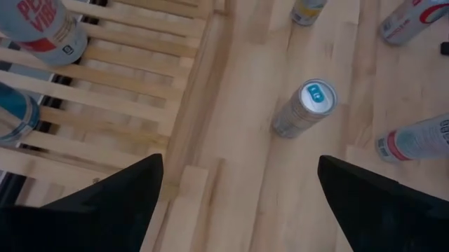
Query: Cutting the print down the middle and keeping only the right piece, would you still have most of the silver Diet Coke can at (x=417, y=142)? Return JSON.
Result: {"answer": "yes"}
Query: If the gripper shifted slightly right, as seen from its camera, would its distance to the silver Diet Coke can at (x=417, y=142) become smaller or larger? Return JSON.
Result: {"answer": "smaller"}
Query: If I tell someone to run a cable straight from the camera to one object, which needs less cable, the blue-topped can at (x=19, y=108) or the silver Diet Coke can at (x=417, y=142)? Return JSON.
Result: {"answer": "the blue-topped can"}
Query: If the blue-topped can at (x=19, y=108) were slid straight up to the top edge of the photo, would it still be in the left half? Return JSON.
Result: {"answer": "yes"}
